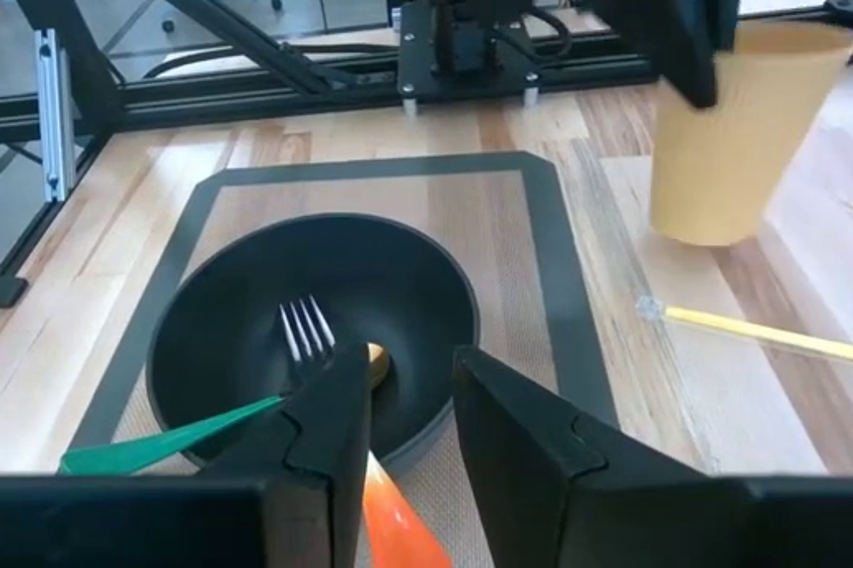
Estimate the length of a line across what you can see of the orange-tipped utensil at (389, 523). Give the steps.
Real size ≈ 1.5 cm
Edges: (368, 540), (411, 508)
Apparent size = sqrt((411 - 368)^2 + (540 - 508)^2) = 54 px
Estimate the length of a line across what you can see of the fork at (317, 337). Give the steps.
Real size ≈ 2.6 cm
Edges: (288, 344), (333, 334)
Apparent size = sqrt((333 - 288)^2 + (344 - 334)^2) = 46 px
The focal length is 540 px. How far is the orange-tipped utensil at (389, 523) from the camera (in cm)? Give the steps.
Depth = focal length * real size / apparent size = 540 * 1.5 / 54 = 15.0 cm
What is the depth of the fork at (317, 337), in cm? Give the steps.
Depth = focal length * real size / apparent size = 540 * 2.6 / 46 = 30.5 cm
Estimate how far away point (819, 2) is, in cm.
49.8
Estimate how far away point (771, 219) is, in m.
0.34
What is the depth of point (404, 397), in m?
0.28
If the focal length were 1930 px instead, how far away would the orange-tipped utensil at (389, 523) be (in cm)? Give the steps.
Depth = focal length * real size / apparent size = 1930 * 1.5 / 54 = 53.6 cm
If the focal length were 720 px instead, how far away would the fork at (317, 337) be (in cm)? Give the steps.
Depth = focal length * real size / apparent size = 720 * 2.6 / 46 = 40.7 cm
